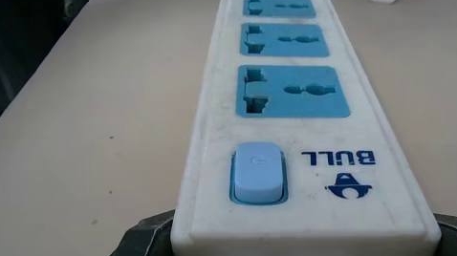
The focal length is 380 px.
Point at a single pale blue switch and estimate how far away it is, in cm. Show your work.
Position in the image: (258, 174)
Endpoints: (230, 173), (285, 173)
Size in the image = 285 - 230 = 55 px
Physical size ≈ 1.2 cm
Depth = focal length * physical size / size in the image = 380 * 1.2 / 55 = 8.3 cm
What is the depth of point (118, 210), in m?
0.132
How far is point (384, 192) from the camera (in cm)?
8.4
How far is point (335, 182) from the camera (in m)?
0.085
